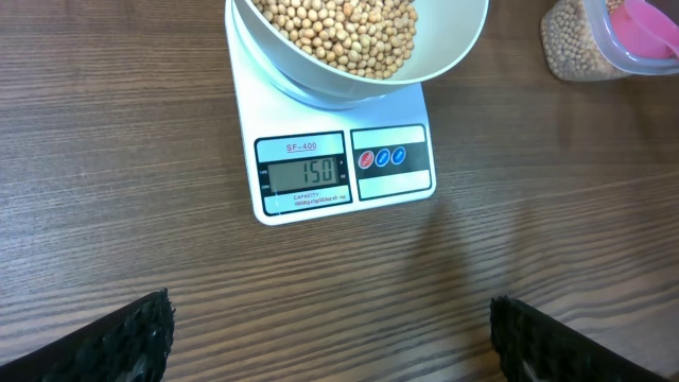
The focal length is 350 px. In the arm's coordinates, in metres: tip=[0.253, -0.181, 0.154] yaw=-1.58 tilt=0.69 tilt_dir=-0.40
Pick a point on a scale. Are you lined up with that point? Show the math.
Scale: at (341, 154)
Spot straight below the gripper: (269, 274)
Gap right in the picture ≈ 0.047 m
Gap up in the picture ≈ 0.090 m
Picture right, in the arm's axes = (cos(yaw), sin(yaw)) = (cos(-1.58), sin(-1.58)) = (-0.009, -1.000)
Picture up, in the arm's axes = (-sin(yaw), cos(yaw)) = (1.000, -0.009)
Move = gap right * picture right + gap up * picture up = 0.047 * (-0.009, -1.000) + 0.090 * (1.000, -0.009) = (0.090, -0.048) m
New position = tip + move = (0.253, -0.181) + (0.090, -0.048) = (0.343, -0.229) m
Length of the move = sqrt(0.090^2 + (-0.048)^2) = 0.102 m
Lined up (within 0.02 m)? 0.102 >= 0.02, so no
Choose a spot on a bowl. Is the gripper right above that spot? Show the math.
Bowl: at (451, 20)
Spot straight below the gripper: (269, 274)
Gap right in the picture ≈ 0.107 m
Gap up in the picture ≈ 0.177 m
Picture right, in the arm's axes = (cos(yaw), sin(yaw)) = (cos(-1.58), sin(-1.58)) = (-0.009, -1.000)
Picture up, in the arm's axes = (-sin(yaw), cos(yaw)) = (1.000, -0.009)
Move = gap right * picture right + gap up * picture up = 0.107 * (-0.009, -1.000) + 0.177 * (1.000, -0.009) = (0.176, -0.109) m
New position = tip + move = (0.253, -0.181) + (0.176, -0.109) = (0.429, -0.290) m
Length of the move = sqrt(0.176^2 + (-0.109)^2) = 0.207 m
Lined up (within 0.02 m)? 0.207 >= 0.02, so no
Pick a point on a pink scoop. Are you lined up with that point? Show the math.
Pink scoop: at (647, 32)
Spot straight below the gripper: (269, 274)
Gap right in the picture ≈ 0.337 m
Gap up in the picture ≈ 0.227 m
Picture right, in the arm's axes = (cos(yaw), sin(yaw)) = (cos(-1.58), sin(-1.58)) = (-0.009, -1.000)
Picture up, in the arm's axes = (-sin(yaw), cos(yaw)) = (1.000, -0.009)
Move = gap right * picture right + gap up * picture up = 0.337 * (-0.009, -1.000) + 0.227 * (1.000, -0.009) = (0.224, -0.339) m
New position = tip + move = (0.253, -0.181) + (0.224, -0.339) = (0.477, -0.520) m
Length of the move = sqrt(0.224^2 + (-0.339)^2) = 0.406 m
Lined up (within 0.02 m)? 0.406 >= 0.02, so no
